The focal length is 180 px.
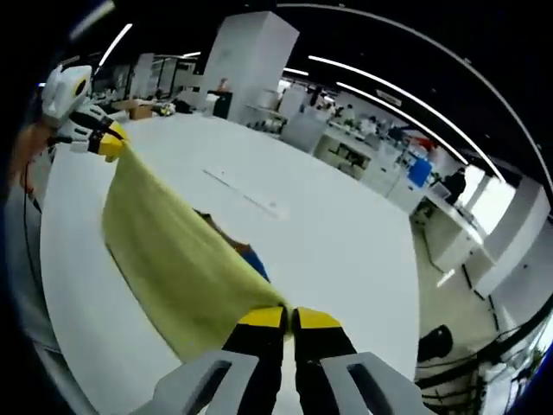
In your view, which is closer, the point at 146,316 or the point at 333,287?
the point at 146,316

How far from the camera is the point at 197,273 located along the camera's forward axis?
13.8 cm

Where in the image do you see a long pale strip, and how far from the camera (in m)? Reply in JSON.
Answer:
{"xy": [246, 194], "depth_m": 0.485}

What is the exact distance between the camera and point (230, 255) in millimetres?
129

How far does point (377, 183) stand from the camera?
6.610ft

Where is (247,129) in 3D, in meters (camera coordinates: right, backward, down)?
(-0.243, -1.035, -0.585)

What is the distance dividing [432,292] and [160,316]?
2.519 m

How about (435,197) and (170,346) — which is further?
(435,197)

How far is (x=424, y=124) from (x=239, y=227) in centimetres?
682.7

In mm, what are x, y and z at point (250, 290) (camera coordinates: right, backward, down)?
(-25, -123, 48)

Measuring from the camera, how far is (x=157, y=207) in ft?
0.501

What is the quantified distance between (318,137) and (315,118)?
23.6 centimetres

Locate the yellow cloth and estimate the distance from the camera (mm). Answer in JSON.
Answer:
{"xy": [177, 259], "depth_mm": 147}

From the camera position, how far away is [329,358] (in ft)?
0.176

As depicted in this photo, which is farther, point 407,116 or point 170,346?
point 407,116

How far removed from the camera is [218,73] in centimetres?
213.8

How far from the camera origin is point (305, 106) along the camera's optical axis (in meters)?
2.120

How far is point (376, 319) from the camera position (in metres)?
0.302

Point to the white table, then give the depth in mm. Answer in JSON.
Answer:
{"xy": [346, 251], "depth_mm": 437}

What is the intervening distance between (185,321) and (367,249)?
0.463 m
